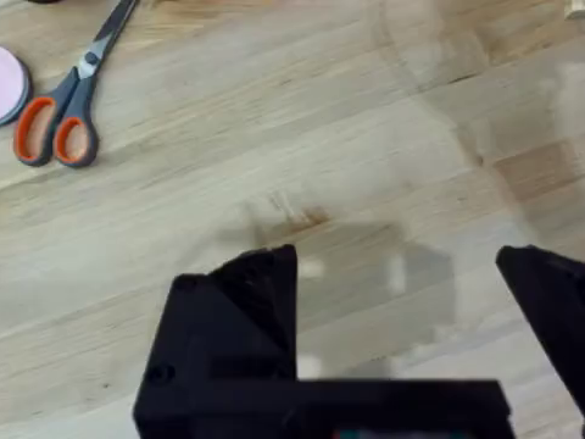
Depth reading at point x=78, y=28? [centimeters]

45.5 centimetres

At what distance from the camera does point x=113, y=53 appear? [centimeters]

45.2 centimetres

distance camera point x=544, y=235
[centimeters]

42.9 centimetres

